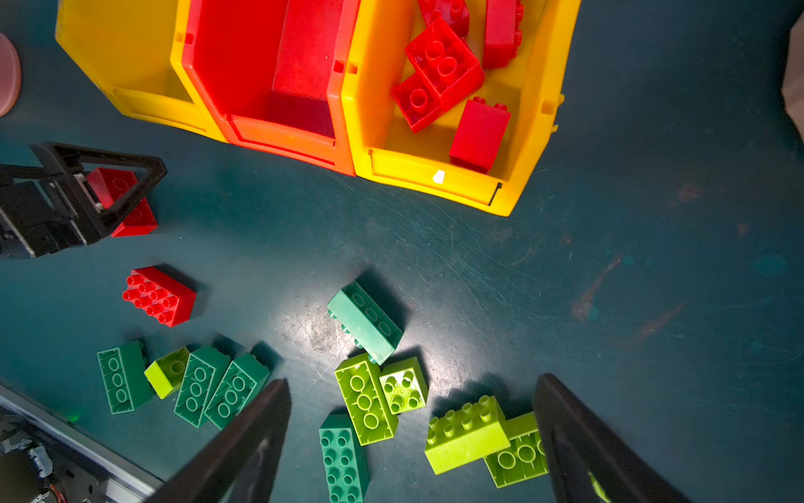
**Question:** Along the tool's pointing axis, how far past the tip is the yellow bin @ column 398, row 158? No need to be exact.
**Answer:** About 14 cm.

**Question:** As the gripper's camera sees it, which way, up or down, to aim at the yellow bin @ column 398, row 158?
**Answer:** Up.

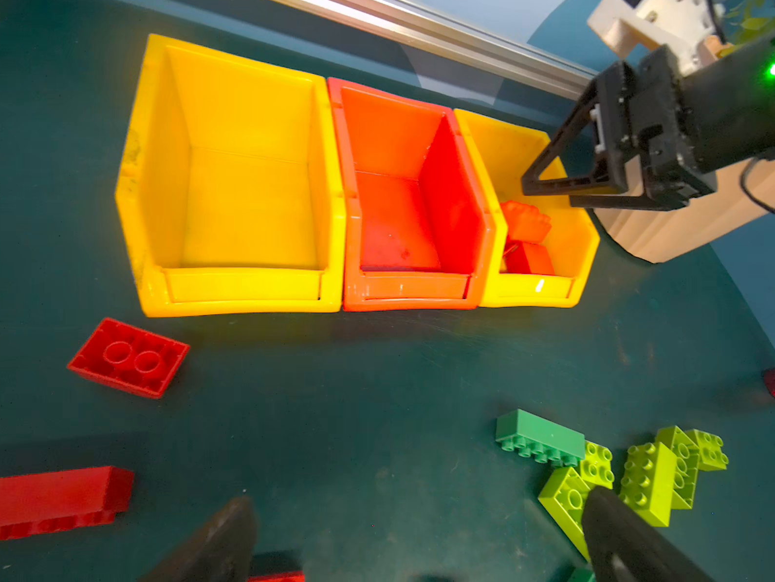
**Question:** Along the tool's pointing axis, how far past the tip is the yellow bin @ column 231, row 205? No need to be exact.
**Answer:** About 21 cm.

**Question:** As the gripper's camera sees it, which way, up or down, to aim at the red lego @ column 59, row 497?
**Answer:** Down.

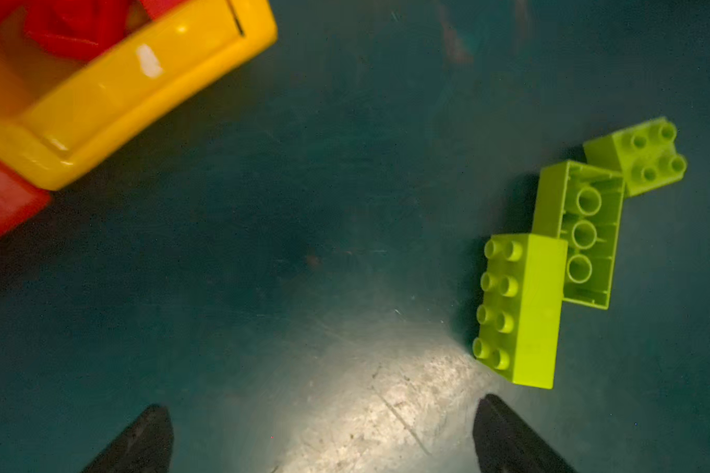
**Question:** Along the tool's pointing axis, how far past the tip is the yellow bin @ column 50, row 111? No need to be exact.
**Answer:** About 7 cm.

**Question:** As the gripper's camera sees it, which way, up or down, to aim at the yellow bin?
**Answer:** Up.

